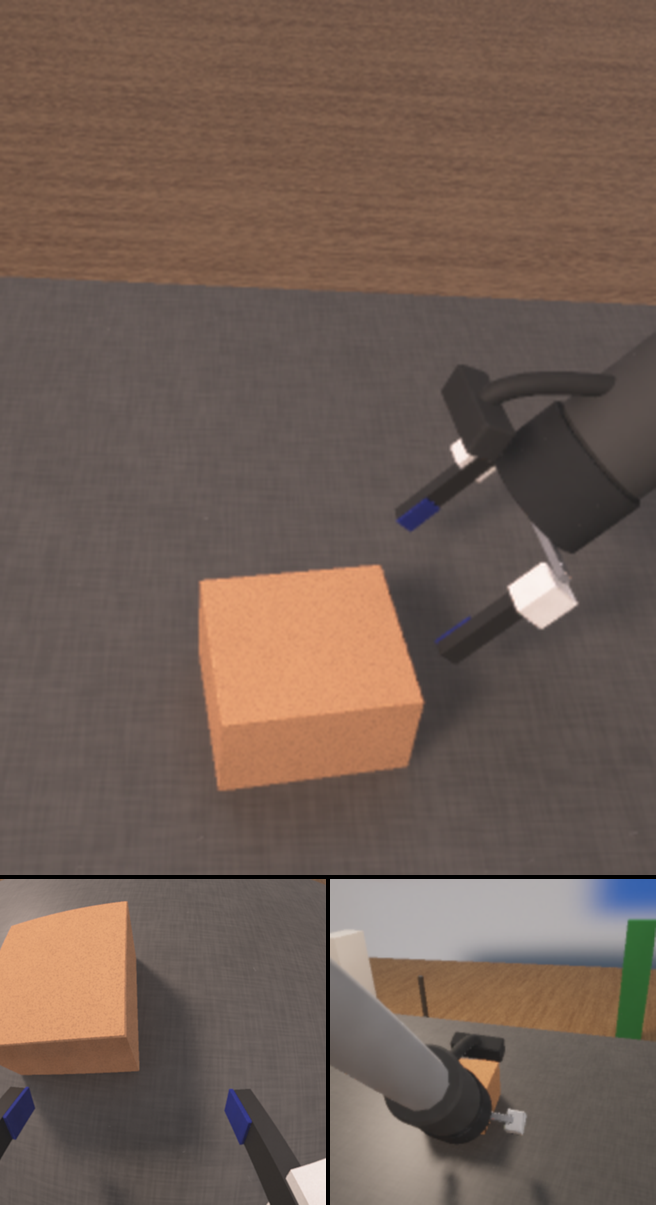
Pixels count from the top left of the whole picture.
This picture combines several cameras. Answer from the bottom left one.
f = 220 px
Tell me the along-axis distance from the gripper's tips to the box at (63, 995). I need it in inches.
Answer: 1.0 in ahead.
Lateral offset direction of the box at (63, 995) relative to the TCP: left or right?
Answer: It's left for the box at (63, 995).
in gripper-cam coordinates, is the box at (63, 995) an up move or a down move?
Answer: Up, in the image.
